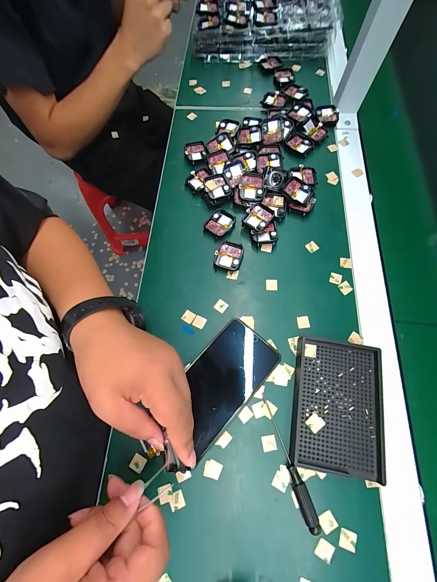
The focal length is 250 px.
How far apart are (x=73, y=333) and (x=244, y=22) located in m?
0.637

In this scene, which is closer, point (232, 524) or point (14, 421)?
point (14, 421)

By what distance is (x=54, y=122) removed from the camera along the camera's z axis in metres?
0.507

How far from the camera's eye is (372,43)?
1.193ft

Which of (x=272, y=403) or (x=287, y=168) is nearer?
(x=272, y=403)

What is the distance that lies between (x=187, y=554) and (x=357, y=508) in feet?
0.589

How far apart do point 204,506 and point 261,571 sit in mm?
76

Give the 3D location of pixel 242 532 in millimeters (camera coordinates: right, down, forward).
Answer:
(25, 247, 252)

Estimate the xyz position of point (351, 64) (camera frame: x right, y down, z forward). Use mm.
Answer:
(219, -373, 406)

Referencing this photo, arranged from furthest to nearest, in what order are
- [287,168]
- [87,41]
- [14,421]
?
[87,41] > [287,168] > [14,421]

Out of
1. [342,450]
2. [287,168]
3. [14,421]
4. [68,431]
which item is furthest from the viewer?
[287,168]

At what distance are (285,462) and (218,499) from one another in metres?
0.081

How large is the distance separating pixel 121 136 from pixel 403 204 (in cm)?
88.3

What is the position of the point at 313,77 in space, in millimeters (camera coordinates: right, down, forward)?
(195, -438, 506)

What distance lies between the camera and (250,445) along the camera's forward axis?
279 mm

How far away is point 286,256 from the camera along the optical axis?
0.364 meters

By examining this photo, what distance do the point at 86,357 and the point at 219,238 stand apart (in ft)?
0.766

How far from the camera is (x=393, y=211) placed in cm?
82.4

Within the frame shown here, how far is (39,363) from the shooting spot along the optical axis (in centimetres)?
20.8

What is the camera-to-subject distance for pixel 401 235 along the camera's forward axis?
0.865m

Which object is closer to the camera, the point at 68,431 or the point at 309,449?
the point at 68,431

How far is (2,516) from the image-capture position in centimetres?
18.0

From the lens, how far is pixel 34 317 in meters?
0.218
